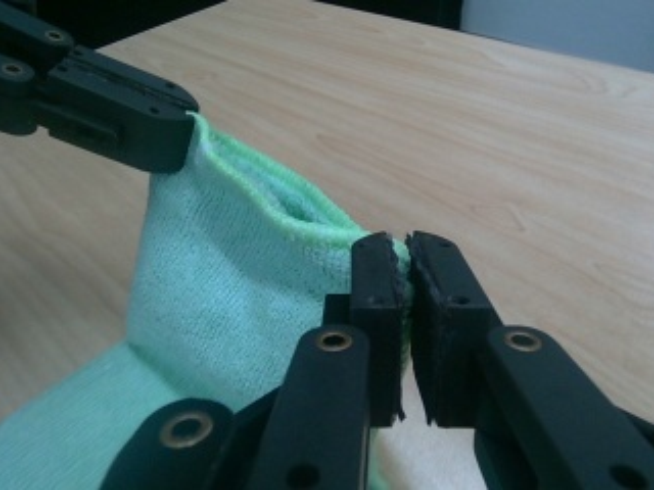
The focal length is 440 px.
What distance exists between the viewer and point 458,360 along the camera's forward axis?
0.246 ft

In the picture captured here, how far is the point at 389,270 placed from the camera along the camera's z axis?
8.6cm

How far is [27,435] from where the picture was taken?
18.2 cm

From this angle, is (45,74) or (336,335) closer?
(336,335)

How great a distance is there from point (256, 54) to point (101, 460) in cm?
36.8

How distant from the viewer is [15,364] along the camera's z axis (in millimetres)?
209

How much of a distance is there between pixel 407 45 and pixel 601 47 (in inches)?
53.83

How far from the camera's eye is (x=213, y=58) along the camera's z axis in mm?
434

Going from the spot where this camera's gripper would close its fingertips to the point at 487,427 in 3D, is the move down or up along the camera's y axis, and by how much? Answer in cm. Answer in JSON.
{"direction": "down", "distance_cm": 2.3}

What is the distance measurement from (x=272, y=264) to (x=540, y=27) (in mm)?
1741

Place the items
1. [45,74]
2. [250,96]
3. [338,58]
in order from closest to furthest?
[45,74] < [250,96] < [338,58]

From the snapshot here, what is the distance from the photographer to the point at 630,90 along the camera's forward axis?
30.5 centimetres

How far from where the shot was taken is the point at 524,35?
154.3 cm

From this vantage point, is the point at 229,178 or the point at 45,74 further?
the point at 45,74

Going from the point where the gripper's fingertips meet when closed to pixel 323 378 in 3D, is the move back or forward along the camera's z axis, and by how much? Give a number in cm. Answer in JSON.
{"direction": "back", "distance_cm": 5.0}

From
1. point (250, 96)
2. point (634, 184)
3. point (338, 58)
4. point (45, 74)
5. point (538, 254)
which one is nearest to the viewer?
point (45, 74)

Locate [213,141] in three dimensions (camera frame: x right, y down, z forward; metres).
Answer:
(-0.034, -0.031, 0.137)

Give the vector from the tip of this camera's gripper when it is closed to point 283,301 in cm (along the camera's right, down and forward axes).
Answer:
(-2.9, 0.6, 0.4)

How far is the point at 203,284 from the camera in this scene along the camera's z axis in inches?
5.30

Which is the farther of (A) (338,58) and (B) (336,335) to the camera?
(A) (338,58)

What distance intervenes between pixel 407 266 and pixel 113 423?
0.483 feet

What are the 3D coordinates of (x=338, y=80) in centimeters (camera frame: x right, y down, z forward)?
(1.0, -13.7, 37.0)

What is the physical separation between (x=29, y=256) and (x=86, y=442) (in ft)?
0.433

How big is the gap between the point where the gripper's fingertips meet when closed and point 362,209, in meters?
0.143

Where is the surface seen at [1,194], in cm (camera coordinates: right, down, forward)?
(-21.4, -3.3, 30.9)

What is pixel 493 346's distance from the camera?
68 mm
